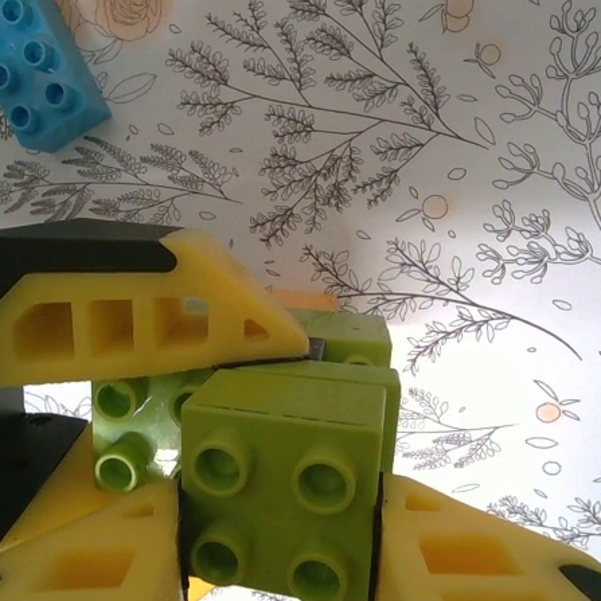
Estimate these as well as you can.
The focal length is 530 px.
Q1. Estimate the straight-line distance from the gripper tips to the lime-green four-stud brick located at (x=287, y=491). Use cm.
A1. The Euclidean distance from the gripper fingertips to the lime-green four-stud brick located at (x=287, y=491) is 1.5 cm.

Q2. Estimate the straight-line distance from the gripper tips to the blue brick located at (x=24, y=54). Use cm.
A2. The Euclidean distance from the gripper fingertips to the blue brick located at (x=24, y=54) is 17.8 cm.

